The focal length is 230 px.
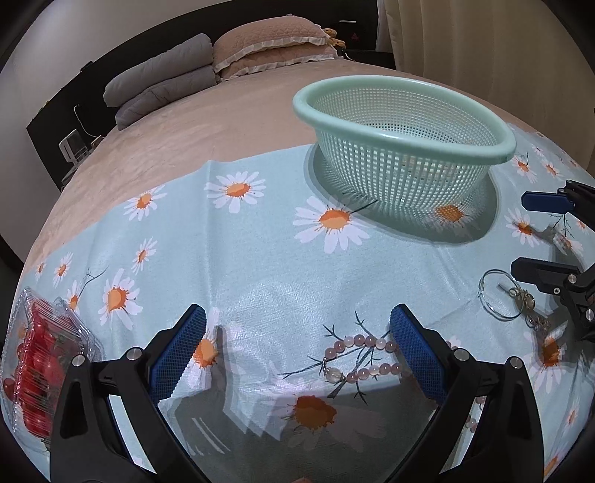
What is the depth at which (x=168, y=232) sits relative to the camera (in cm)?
18.9

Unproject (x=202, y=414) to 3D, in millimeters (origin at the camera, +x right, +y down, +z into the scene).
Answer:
(-53, 98, 94)

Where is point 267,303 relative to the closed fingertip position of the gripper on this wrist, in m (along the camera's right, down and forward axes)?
(-0.018, 0.003, 0.006)

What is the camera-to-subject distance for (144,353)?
63 millimetres

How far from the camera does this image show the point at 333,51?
95.9cm

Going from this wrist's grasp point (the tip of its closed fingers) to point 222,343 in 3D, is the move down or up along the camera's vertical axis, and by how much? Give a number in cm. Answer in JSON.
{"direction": "down", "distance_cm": 2.7}

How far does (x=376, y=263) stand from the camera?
0.145 metres

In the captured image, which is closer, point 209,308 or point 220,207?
point 209,308

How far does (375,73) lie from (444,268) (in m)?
0.735

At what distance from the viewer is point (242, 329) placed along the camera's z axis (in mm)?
128

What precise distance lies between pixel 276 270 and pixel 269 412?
0.090 m

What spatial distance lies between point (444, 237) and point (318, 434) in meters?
0.159

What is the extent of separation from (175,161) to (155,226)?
14.4 cm

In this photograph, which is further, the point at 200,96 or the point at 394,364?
the point at 200,96

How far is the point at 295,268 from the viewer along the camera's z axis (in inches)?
5.91

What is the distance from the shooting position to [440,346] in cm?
6.8

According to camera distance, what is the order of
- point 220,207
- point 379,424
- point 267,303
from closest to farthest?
point 379,424 < point 267,303 < point 220,207

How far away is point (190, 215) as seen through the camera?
0.195m

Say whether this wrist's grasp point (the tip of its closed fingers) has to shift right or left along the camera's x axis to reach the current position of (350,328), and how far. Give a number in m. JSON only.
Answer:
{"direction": "right", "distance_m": 0.031}

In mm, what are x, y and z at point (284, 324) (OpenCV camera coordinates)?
(-7, 48, 127)

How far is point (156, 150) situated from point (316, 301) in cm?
41.8

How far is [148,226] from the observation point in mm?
200

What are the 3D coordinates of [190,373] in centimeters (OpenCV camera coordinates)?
(-6.5, 8.0, 11.2)

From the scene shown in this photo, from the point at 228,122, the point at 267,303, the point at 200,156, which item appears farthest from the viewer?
the point at 228,122

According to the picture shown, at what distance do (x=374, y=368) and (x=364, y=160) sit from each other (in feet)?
0.418

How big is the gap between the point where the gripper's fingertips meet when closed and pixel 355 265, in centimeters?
4.6

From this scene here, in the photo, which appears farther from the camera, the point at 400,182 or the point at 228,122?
the point at 228,122
